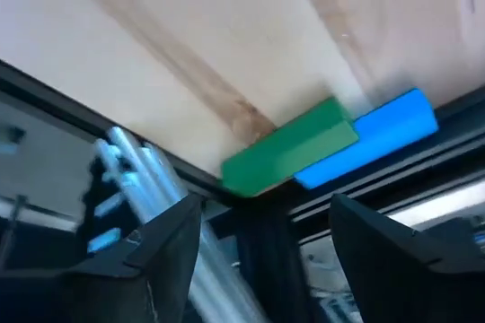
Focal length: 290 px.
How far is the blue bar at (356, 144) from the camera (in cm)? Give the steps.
True size ~ 7.8 cm
Edges: (295, 175), (431, 107)
Size in the image = sqrt((431 - 295)**2 + (175 - 107)**2) = 152 px
Depth = focal length * true size / size in the image = 290 * 7.8 / 152 = 14.9 cm
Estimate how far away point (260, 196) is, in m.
0.200
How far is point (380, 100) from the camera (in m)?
0.152
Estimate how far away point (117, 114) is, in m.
0.138
